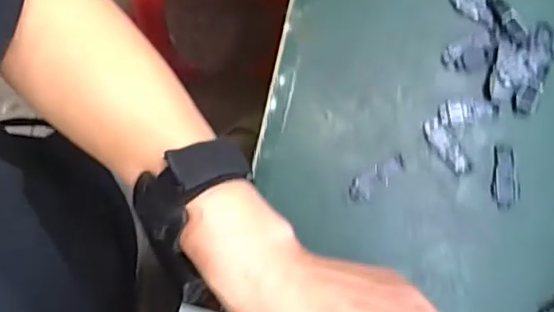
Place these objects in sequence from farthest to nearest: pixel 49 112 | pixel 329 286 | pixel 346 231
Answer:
1. pixel 346 231
2. pixel 49 112
3. pixel 329 286

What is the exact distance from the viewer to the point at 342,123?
333 millimetres

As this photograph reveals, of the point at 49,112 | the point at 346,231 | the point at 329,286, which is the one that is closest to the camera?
the point at 329,286

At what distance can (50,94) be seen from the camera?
0.853ft

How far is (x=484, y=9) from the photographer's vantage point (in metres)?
0.345

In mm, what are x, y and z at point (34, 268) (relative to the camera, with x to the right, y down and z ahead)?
(-127, 59, 269)

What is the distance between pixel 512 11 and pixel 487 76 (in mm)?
49

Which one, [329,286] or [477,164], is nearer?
[329,286]

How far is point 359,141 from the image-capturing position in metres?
0.329

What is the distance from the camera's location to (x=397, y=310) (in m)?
0.241

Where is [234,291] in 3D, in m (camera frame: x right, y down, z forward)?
(-0.019, 0.063, 0.238)

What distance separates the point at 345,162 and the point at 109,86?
0.493ft

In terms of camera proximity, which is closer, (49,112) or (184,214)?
(184,214)

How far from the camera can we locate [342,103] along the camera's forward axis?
33.5 cm

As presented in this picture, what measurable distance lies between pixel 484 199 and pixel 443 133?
1.95 inches

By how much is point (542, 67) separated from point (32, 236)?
32.4 centimetres

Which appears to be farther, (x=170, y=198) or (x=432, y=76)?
(x=432, y=76)

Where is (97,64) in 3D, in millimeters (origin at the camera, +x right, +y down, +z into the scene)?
(-91, -47, 262)

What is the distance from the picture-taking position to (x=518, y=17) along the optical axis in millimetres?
345

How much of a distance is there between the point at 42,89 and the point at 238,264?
0.133 m

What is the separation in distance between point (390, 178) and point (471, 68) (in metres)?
0.094

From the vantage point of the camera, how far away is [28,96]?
27.5 centimetres

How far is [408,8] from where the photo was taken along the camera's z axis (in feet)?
1.137
